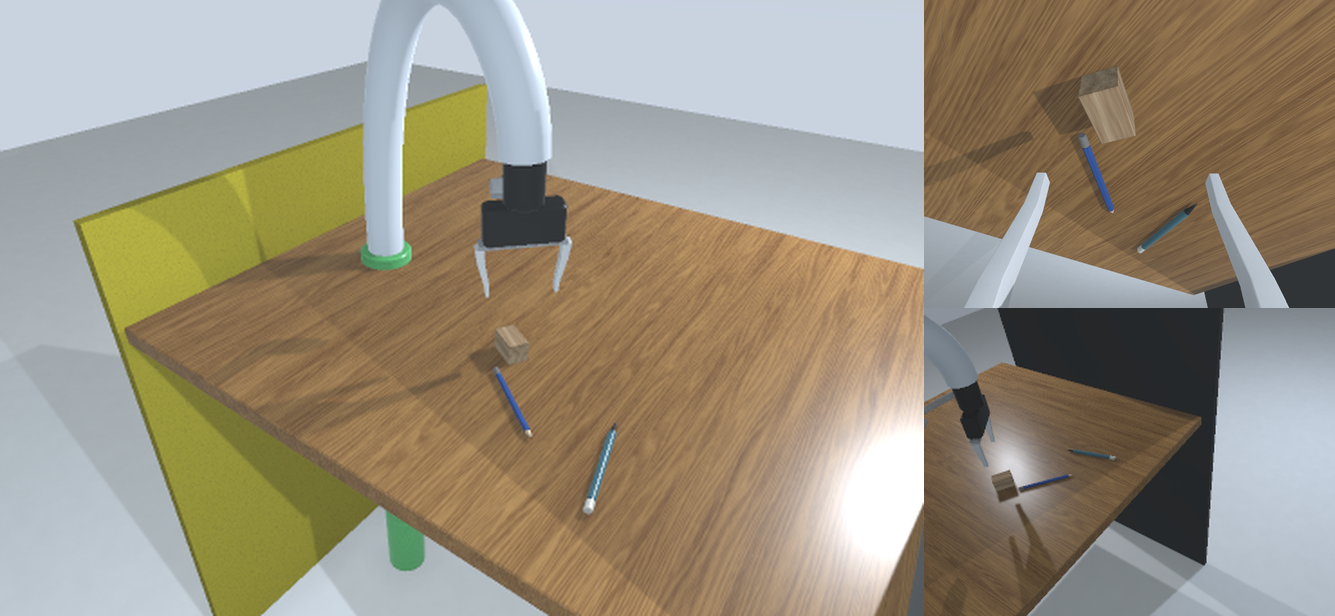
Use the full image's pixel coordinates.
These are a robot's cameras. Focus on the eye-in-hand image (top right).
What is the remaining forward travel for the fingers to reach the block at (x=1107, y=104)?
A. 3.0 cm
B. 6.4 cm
B. 6.4 cm
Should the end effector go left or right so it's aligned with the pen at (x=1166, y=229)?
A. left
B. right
B. right
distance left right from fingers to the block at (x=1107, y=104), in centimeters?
1.5 cm to the left
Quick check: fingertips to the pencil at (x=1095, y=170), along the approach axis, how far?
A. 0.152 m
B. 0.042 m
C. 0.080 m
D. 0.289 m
C. 0.080 m
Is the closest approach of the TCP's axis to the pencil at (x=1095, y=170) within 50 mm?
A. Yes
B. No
B. No
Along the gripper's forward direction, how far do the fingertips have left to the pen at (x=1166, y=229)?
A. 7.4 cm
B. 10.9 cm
A. 7.4 cm
